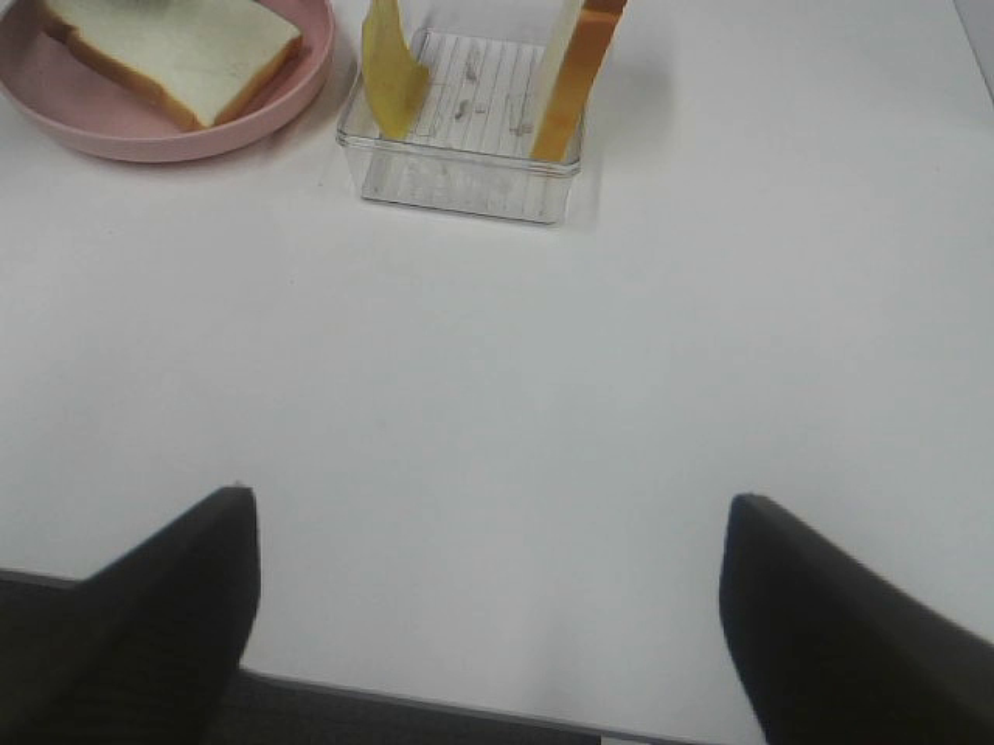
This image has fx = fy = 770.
1. Filling the blank in 'the bread @ (198, 58) is to the ___ of the cheese @ (395, 81)', which word makes it true, left or right?
left
2. Should a gripper that must stay clear of the cheese @ (395, 81) avoid moving left from the bread @ (198, 58), as seen by the camera?
no
